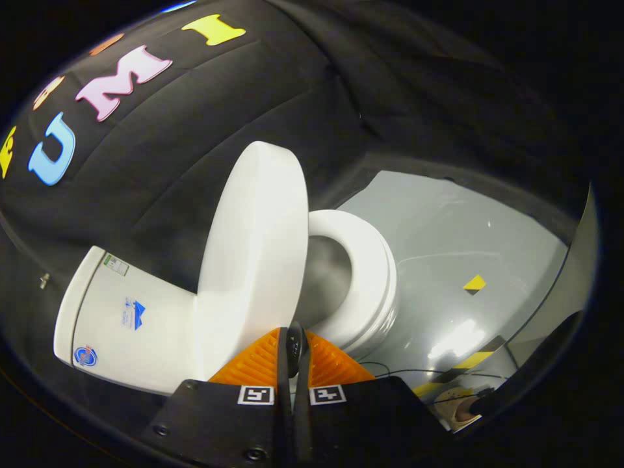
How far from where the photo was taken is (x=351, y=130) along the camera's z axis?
834mm

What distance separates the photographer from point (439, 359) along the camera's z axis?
35.7 cm

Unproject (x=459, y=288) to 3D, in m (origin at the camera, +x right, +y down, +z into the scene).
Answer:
(0.401, 0.158, 0.454)

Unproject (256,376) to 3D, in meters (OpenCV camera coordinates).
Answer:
(-0.025, 0.077, 0.077)

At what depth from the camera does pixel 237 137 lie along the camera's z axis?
64.7 cm

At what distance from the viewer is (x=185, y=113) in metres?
0.507

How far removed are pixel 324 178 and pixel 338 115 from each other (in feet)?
1.094

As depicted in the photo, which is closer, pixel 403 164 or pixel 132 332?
pixel 132 332

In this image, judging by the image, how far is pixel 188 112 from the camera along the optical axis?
0.509m

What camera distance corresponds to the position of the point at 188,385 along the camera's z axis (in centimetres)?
5.5

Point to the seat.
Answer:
(368, 272)

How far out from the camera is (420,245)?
2.011ft

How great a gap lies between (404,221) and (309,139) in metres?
0.509

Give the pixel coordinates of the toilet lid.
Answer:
[254, 253]

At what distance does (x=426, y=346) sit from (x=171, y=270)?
3.378 ft

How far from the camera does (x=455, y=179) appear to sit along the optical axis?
70.0 centimetres

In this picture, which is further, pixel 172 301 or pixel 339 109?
pixel 339 109

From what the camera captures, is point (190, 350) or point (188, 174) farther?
point (188, 174)

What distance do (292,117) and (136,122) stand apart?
57.6 cm
